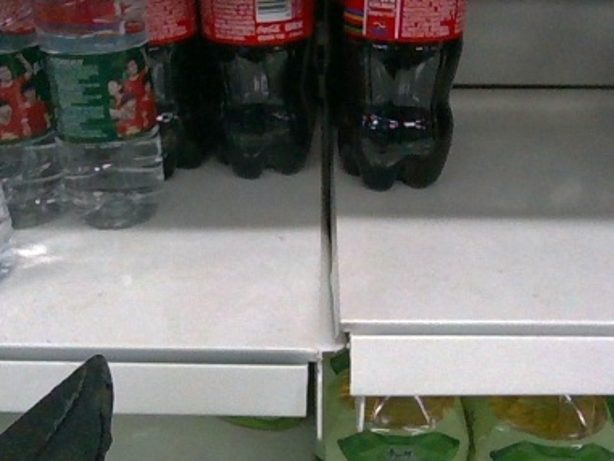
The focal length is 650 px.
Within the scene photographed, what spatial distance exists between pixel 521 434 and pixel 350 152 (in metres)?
0.217

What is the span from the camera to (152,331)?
33.8cm

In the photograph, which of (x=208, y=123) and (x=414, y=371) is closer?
(x=414, y=371)

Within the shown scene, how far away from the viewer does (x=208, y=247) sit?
1.333 ft

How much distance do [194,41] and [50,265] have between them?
17.7cm

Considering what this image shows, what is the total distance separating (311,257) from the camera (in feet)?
1.307

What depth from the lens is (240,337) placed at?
334 millimetres

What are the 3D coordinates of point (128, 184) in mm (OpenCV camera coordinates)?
(-113, -29, 409)

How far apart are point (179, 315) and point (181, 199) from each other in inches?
5.06

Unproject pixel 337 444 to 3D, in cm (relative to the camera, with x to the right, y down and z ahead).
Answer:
(2.0, 14.2, 42.9)

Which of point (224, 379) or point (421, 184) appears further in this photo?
point (421, 184)

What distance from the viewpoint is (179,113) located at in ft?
1.513

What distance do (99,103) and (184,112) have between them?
0.317ft

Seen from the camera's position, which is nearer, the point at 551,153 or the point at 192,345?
the point at 192,345

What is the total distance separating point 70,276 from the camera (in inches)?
14.90

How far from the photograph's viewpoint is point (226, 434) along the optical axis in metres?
0.600

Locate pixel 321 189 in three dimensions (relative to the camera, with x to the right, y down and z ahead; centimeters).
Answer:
(1.1, -3.0, 47.0)

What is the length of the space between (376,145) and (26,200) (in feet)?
0.754

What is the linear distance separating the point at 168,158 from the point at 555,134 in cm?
31.7

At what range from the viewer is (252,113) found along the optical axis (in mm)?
455

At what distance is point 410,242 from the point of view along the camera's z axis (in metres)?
0.391
